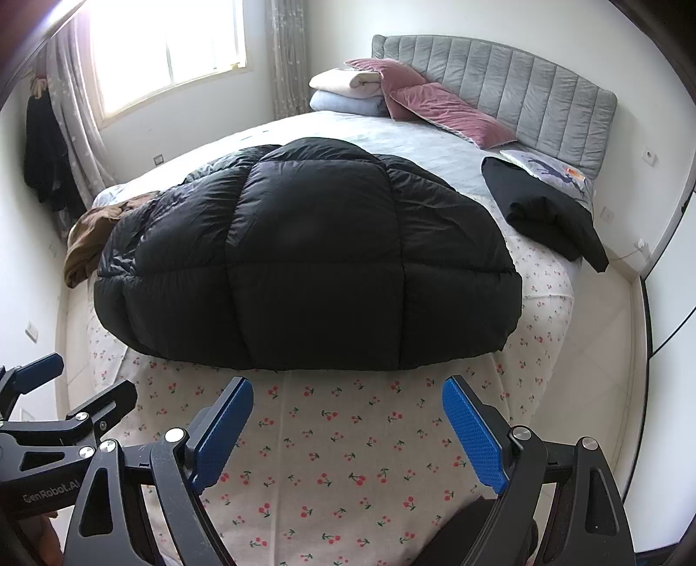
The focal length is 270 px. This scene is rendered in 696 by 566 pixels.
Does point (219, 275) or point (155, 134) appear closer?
point (219, 275)

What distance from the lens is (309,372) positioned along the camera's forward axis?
1.014ft

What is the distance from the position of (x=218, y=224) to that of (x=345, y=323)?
142 mm

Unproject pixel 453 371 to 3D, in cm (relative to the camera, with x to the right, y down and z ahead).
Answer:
(13.3, 8.7, 31.3)

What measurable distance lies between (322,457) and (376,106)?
1643 mm

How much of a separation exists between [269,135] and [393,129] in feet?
1.999

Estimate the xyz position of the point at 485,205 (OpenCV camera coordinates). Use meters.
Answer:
(0.364, -0.261, 0.615)

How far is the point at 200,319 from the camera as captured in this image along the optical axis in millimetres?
227

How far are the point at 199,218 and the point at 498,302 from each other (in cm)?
29.5

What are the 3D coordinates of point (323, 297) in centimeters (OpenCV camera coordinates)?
(-2.1, -0.5, 21.3)

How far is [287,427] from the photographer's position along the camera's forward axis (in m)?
0.266

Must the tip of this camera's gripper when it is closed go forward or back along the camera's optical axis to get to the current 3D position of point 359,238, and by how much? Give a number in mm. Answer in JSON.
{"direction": "forward", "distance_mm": 72}

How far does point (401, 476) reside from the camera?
0.233 metres

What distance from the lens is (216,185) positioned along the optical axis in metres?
0.229

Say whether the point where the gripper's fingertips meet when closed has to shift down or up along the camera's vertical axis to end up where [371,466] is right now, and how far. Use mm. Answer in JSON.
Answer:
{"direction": "down", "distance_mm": 134}

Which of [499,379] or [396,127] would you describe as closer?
[499,379]

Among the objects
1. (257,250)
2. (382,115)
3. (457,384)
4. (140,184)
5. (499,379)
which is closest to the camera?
(457,384)

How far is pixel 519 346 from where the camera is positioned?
1.125 ft

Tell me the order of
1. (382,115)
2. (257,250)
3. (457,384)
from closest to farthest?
(457,384) < (257,250) < (382,115)

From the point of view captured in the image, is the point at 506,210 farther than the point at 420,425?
Yes

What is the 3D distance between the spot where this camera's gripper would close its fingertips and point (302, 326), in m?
0.106

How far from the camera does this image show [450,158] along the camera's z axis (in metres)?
0.868

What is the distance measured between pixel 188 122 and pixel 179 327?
235.2cm

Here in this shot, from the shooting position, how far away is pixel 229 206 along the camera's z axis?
8.50 inches

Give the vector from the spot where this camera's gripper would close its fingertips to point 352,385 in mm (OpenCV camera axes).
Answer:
(3, 59, 169)

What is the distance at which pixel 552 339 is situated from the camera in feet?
1.146

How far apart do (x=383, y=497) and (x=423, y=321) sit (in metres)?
0.185
